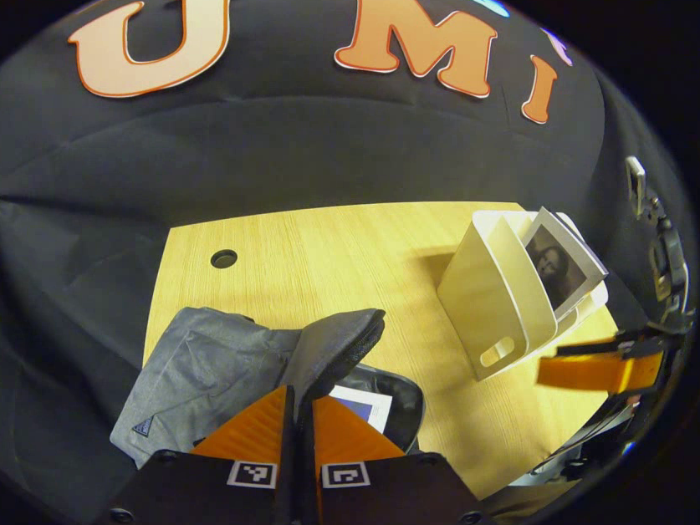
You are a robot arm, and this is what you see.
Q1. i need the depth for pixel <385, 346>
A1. I'd say 16.2 in.

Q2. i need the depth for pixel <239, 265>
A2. I'd say 19.5 in.

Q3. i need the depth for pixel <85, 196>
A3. I'd say 14.2 in.

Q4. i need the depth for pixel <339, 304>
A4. I'd say 18.1 in.

